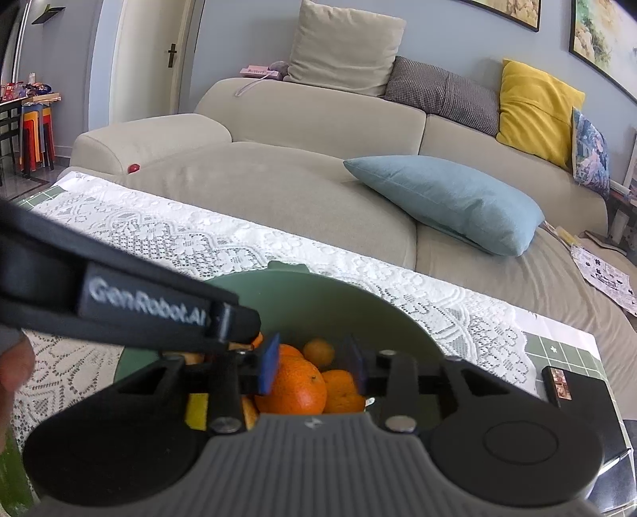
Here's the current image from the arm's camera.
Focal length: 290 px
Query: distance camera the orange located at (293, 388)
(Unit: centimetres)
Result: 15.8 cm
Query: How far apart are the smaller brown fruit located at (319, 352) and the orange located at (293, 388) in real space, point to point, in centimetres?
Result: 7.0 cm
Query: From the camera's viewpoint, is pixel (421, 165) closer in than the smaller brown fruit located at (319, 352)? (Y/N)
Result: N
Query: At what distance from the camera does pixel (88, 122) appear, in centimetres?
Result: 156.2 cm
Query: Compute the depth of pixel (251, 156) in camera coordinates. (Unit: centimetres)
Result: 78.9 cm
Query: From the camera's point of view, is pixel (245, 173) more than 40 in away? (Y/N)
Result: N
